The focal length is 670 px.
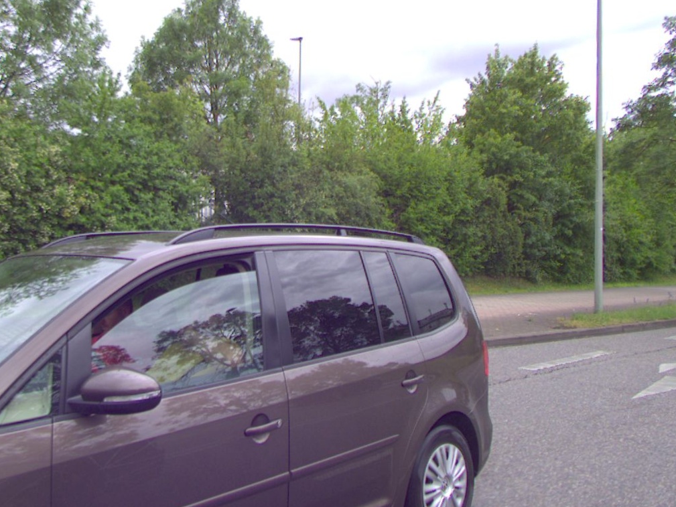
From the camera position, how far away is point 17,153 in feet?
43.1

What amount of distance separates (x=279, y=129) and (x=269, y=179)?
245 centimetres

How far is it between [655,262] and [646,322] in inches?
974

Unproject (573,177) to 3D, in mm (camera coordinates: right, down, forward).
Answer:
(10308, -3271, 31737)

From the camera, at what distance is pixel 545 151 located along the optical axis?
28113 millimetres

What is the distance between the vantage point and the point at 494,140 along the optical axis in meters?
29.1

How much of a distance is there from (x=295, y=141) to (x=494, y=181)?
9.45 metres

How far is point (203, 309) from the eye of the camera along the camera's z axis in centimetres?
370

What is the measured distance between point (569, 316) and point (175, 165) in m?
10.1

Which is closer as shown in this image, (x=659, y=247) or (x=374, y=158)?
(x=374, y=158)

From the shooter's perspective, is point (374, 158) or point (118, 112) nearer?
point (118, 112)

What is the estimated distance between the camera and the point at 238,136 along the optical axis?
62.9ft

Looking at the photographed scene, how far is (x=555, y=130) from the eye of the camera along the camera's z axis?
30193 mm

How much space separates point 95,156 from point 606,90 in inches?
486

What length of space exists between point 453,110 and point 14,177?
2160 centimetres

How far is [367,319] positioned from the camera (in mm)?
3976

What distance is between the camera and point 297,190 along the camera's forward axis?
19890 millimetres

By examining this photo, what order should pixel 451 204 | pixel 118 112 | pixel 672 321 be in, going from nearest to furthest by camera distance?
pixel 118 112 → pixel 672 321 → pixel 451 204

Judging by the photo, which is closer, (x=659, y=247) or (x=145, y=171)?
(x=145, y=171)

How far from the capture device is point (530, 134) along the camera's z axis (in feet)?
94.2

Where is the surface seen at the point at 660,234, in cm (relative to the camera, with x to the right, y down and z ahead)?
(1682, -99, 3848)

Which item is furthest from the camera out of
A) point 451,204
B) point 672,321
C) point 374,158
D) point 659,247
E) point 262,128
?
point 659,247

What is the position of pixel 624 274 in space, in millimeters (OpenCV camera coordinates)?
(14354, 997, 36746)
